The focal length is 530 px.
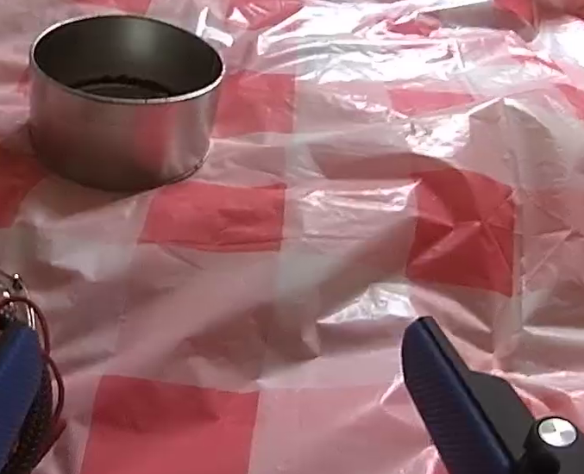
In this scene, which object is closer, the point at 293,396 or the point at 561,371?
the point at 293,396

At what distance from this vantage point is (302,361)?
18.5cm

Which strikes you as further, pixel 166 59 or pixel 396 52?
pixel 396 52

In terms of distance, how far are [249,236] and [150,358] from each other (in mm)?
61

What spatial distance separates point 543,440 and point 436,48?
1.111 feet

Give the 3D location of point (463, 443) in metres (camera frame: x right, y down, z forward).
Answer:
(0.033, 0.038, 0.090)

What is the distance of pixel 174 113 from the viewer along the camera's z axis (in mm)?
228

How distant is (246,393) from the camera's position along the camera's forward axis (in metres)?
0.18

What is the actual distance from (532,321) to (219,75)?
185 mm

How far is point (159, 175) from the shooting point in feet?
0.81

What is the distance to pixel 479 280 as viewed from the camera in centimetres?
21.7

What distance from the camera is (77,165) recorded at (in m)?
0.23

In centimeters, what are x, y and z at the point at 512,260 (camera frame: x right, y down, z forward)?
(9.9, 1.2, 22.3)

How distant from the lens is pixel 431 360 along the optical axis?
10.7cm

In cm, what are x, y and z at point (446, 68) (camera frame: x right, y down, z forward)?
(10.9, -11.3, 34.3)

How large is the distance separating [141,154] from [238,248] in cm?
7.0

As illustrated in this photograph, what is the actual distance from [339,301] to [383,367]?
31 millimetres

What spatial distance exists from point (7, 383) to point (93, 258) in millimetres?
113

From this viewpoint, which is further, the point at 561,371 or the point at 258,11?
the point at 258,11

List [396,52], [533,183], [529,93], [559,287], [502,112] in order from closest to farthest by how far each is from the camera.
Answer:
[559,287], [533,183], [502,112], [529,93], [396,52]

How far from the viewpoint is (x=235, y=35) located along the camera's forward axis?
341 millimetres

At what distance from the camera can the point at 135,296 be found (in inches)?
7.50

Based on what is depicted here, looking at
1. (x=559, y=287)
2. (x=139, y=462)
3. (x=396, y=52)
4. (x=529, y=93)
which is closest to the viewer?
(x=139, y=462)
